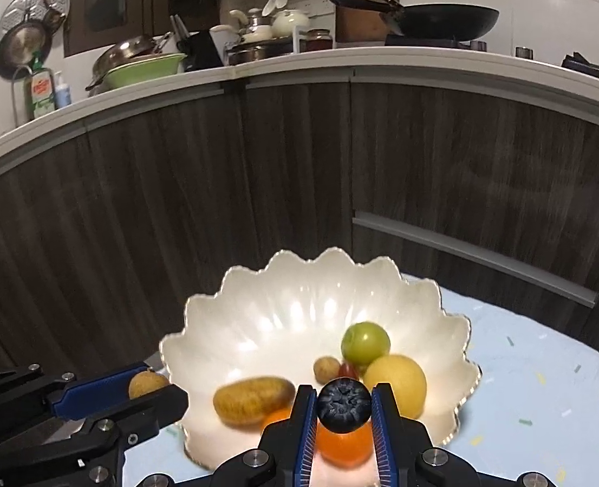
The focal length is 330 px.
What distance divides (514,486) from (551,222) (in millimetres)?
596

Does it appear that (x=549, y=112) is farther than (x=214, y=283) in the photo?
No

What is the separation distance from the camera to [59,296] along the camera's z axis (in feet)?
2.133

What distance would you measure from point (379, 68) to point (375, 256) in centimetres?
45.0

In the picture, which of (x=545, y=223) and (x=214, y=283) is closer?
(x=545, y=223)

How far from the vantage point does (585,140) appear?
1.258 ft

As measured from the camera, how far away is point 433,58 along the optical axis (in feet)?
1.638

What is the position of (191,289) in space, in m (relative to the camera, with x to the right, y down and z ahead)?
(-0.329, 0.128, 0.976)

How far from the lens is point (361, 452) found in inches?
8.21

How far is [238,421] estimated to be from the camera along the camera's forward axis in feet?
0.817

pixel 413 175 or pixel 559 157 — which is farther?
pixel 413 175

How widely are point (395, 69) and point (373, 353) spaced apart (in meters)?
0.550

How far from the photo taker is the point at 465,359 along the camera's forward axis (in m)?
0.245

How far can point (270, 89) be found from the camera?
0.816 m

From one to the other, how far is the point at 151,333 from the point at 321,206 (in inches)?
23.80

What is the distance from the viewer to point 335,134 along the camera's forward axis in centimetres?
74.6

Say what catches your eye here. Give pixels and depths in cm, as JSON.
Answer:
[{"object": "brown oblong fruit", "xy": [253, 400], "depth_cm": 24.8}, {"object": "dark blueberry", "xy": [344, 405], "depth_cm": 10.6}]

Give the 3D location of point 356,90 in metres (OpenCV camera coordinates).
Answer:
(0.110, -0.334, 0.659)
